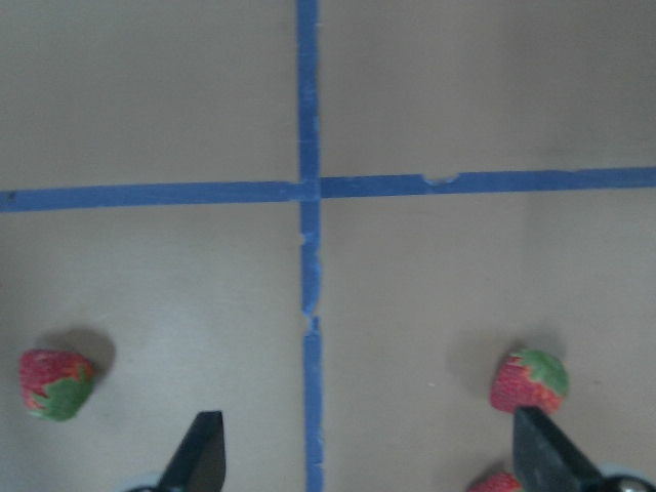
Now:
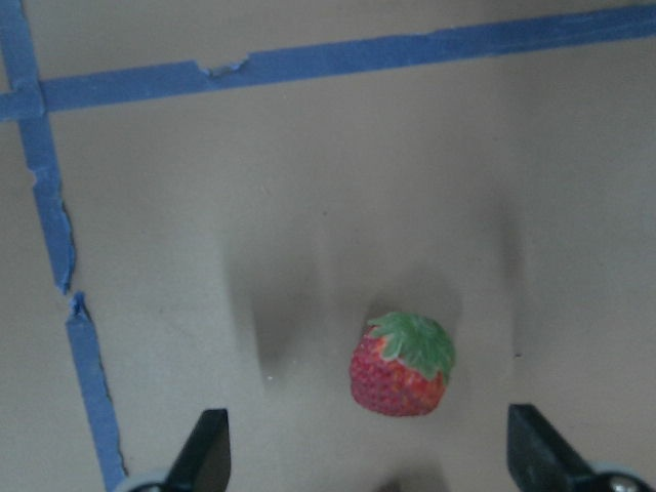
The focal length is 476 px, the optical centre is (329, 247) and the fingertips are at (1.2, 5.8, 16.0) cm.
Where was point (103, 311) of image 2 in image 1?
[330, 330]
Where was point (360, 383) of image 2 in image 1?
[508, 395]
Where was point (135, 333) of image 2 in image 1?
[349, 347]
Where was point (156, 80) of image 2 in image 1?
[395, 184]
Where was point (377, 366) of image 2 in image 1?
[524, 385]
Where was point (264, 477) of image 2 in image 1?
[412, 452]
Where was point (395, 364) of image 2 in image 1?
[537, 385]
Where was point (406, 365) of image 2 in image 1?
[545, 386]
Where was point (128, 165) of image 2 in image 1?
[367, 236]
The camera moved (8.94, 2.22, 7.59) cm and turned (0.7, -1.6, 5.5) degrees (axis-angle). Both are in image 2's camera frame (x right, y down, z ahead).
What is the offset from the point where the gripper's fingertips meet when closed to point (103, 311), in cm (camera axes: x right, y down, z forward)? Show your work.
In image 1: (330, 330)
Lens distortion: small
Corrected for the turn = (330, 330) rotated by (-0.7, 1.6, -5.5) degrees = (352, 335)
Disparity in x = 352 - 103 = 249 px
Pixels from centre = 352 - 329 = 23 px
Depth = (focal length × move right - pixels from centre × move ahead) / disparity = (476 × 8.94 - 23 × 7.59) / 249 = (4255.44 - 174.57) / 249 = 4080.87 / 249 = 16.4 cm
Right of the camera = (x - centre x) × depth / focal length = (103 - 329) × 16.4 / 476 = -7.8 cm
Down from the camera = (y - centre y) × depth / focal length = (311 - 247) × 16.4 / 476 = 2.2 cm
From the fingertips = (right, down, depth) - fingertips = (-7.8, 2.2, 16.4) - (1.2, 5.8, 16.0) = (-9.0, -3.6, 0.4) cm
Would the fingertips close on that exact spot? no
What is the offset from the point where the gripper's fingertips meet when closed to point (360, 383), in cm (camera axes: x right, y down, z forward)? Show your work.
In image 1: (508, 395)
Lens distortion: small
Corrected for the turn = (508, 395) rotated by (-0.7, 1.6, -5.5) degrees = (538, 384)
Disparity in x = 538 - 360 = 178 px
Pixels from centre = 538 - 329 = 209 px
Depth = (focal length × move right - pixels from centre × move ahead) / disparity = (476 × 8.94 - 209 × 7.59) / 178 = (4255.44 - 1586.31) / 178 = 2669.13 / 178 = 15.0 cm
Right of the camera = (x - centre x) × depth / focal length = (360 - 329) × 15.0 / 476 = 1.0 cm
Down from the camera = (y - centre y) × depth / focal length = (383 - 247) × 15.0 / 476 = 4.3 cm
From the fingertips = (right, down, depth) - fingertips = (1.0, 4.3, 15.0) - (1.2, 5.8, 16.0) = (-0.2, -1.5, -1.0) cm
Would the fingertips close on that exact spot? maybe
